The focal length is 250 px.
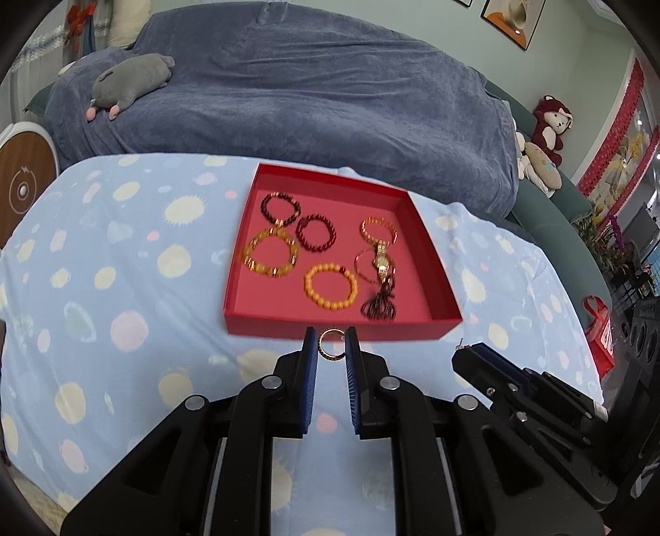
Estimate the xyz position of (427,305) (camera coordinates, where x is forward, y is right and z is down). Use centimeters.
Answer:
(31.3, 12.6, 4.9)

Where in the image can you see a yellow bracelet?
(272, 252)

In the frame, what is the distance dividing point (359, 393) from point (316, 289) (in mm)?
210

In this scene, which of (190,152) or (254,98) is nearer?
(190,152)

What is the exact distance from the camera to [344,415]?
8.05 inches

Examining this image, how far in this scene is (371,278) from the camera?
0.318 m

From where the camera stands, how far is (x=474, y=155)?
101.3 cm

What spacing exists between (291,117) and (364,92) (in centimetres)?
45.9

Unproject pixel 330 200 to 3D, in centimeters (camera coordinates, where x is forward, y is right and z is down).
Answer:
(39.7, 0.0, -10.8)

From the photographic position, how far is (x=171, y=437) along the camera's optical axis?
0.051m

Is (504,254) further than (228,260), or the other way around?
(504,254)

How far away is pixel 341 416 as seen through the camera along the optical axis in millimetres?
204

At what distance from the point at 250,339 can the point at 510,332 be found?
38.1 centimetres

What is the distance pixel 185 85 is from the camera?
31.85 inches

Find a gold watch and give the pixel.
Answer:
(382, 260)

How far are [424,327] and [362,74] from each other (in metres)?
1.199

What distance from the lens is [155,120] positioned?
24.36 inches

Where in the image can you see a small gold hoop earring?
(330,345)

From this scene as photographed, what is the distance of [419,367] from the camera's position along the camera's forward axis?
9.97 inches

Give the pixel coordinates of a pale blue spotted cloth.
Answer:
(103, 256)

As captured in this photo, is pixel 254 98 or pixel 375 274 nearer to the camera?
pixel 375 274

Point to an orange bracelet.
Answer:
[331,287]
